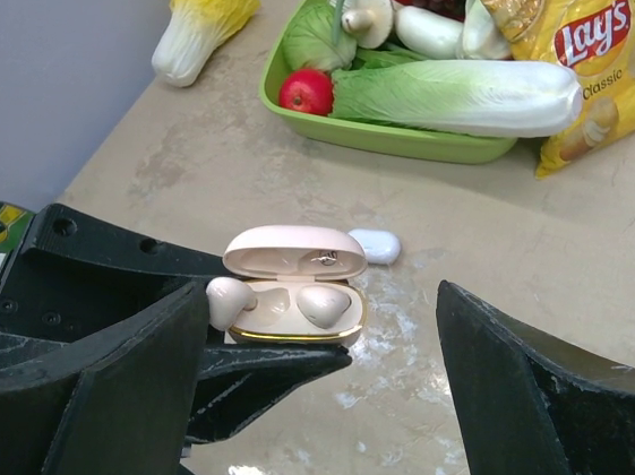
which of the crisp bag at pixel (583, 51) and the wireless bluetooth earbuds at pixel (324, 304) does the camera see from farther away -> The crisp bag, it's more distant.
Quick one: depth of the surface at (502, 67)? Roughly is fine. -> 42 centimeters, roughly.
The surface at (502, 67) from the crisp bag at pixel (583, 51), distance? Roughly is fine. -> They're about 10 centimeters apart.
Camera distance of the surface at (59, 387)? Roughly is fine. -> About 7 centimeters.
If you measured from the camera, would the tray at pixel (410, 139) or the charging case at pixel (295, 325) be closer? -> I'd say the charging case.
does the surface at (265, 124) sit closer to the lens than the surface at (200, 307) does
Return a boolean. -> false
From where this photo was taken, how far away is the surface at (212, 319)? Roughly is fine. -> Its depth is about 16 centimeters.
